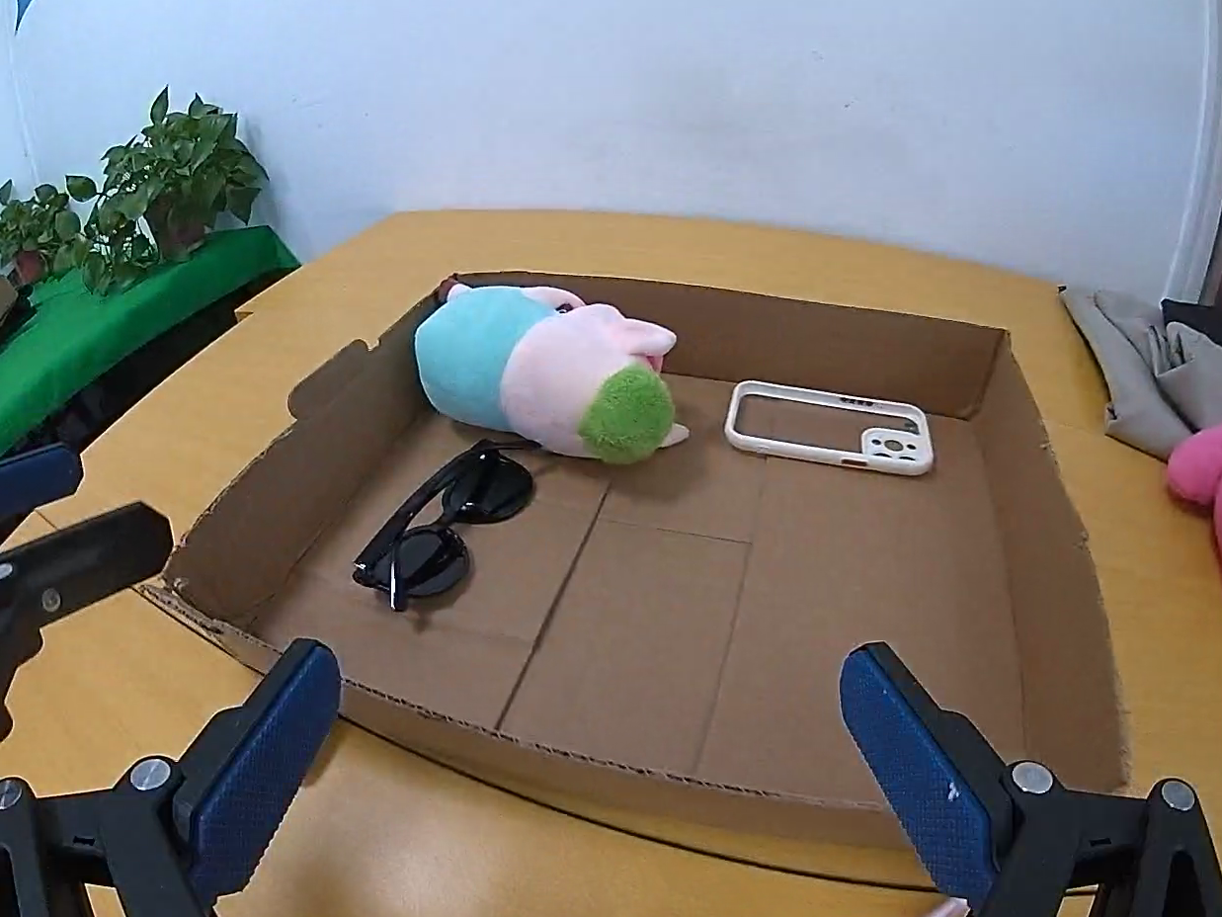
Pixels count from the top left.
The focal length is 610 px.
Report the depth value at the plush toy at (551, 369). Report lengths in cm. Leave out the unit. 36.6
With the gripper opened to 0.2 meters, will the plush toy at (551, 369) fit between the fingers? Yes
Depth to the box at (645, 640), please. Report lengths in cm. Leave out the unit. 30.4
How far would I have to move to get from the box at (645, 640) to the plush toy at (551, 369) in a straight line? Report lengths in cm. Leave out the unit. 16.9
